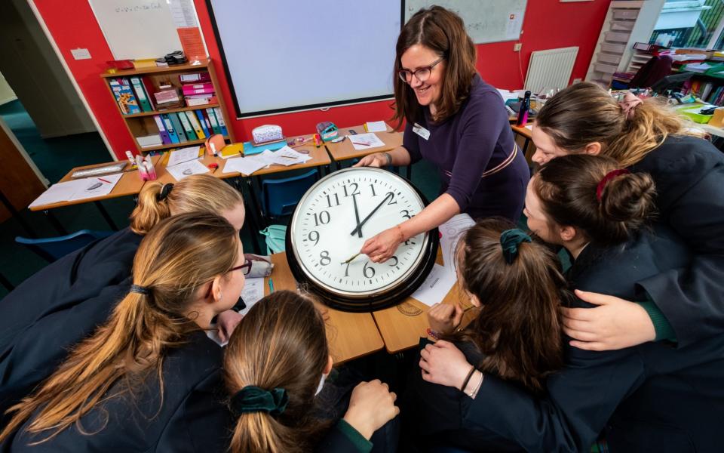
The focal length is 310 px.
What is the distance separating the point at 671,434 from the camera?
3.02ft

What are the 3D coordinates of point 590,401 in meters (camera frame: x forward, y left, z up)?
(0.80, -0.59, -0.45)

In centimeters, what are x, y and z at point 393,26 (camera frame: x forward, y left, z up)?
(399, -41, 260)

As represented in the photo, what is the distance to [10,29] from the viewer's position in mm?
4926

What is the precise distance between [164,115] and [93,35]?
3.51 ft

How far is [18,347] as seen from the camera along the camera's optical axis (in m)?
0.86

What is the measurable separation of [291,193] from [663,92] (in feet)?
13.2

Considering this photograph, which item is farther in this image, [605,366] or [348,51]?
[348,51]

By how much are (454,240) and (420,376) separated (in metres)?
0.61

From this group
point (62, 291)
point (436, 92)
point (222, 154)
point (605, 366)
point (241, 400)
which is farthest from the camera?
point (222, 154)

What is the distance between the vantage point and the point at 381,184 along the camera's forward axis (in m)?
1.22

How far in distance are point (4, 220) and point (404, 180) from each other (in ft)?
16.0

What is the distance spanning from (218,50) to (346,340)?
3889 mm

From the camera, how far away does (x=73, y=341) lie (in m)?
0.86

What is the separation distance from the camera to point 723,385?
0.85 metres

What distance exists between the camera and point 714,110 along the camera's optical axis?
278cm

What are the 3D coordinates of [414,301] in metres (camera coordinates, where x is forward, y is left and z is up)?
(1.21, -0.21, -0.29)

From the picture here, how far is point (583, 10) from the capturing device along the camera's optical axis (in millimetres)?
4633

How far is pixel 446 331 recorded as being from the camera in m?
1.08

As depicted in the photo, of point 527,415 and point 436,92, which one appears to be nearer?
point 527,415

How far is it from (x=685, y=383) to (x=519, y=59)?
204 inches

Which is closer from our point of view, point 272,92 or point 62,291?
point 62,291

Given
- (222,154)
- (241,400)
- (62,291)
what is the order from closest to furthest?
(241,400) → (62,291) → (222,154)
